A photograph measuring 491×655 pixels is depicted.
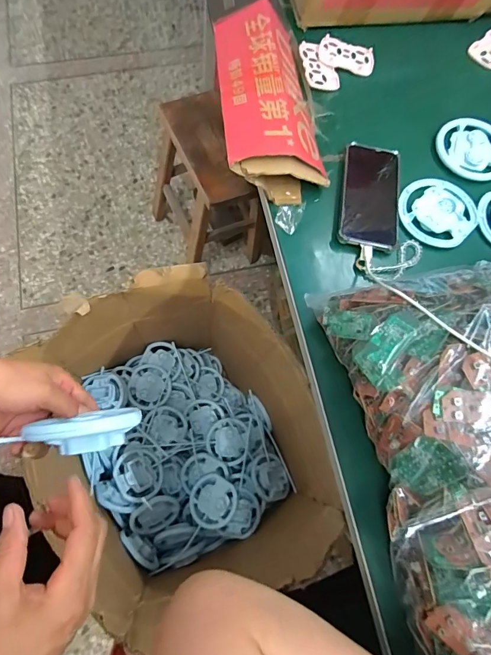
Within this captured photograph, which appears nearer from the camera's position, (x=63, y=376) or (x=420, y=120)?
(x=63, y=376)

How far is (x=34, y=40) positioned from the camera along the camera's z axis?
1487 millimetres

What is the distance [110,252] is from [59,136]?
49.8cm

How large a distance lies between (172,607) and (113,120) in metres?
1.566

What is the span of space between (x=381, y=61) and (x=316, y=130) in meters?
0.191

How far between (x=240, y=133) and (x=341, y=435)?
38.4 centimetres

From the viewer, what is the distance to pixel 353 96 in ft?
2.081

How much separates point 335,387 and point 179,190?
3.690 feet

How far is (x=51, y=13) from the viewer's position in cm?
153.7

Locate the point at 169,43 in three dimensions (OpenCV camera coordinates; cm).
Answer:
(-32.6, -120.3, 164.4)

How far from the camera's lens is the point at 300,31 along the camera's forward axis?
2.198ft

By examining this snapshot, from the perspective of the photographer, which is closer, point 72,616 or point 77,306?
point 72,616

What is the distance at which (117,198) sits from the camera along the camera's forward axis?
1.362 meters

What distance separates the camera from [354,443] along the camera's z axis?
46.8cm

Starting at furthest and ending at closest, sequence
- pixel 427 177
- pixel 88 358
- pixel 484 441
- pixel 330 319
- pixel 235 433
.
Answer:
pixel 235 433 → pixel 88 358 → pixel 427 177 → pixel 330 319 → pixel 484 441

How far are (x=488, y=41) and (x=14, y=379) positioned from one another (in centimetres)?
89.4

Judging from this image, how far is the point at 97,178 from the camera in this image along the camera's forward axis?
1375mm

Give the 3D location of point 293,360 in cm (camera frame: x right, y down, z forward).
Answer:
(7.3, 5.1, 65.8)

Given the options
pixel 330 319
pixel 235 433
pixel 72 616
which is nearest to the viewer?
pixel 72 616

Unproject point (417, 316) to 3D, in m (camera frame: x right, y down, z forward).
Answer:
(0.171, -0.012, 0.421)

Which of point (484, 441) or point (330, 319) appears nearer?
point (484, 441)

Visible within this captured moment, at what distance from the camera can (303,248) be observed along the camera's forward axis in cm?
53.3

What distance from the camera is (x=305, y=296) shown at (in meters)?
0.493
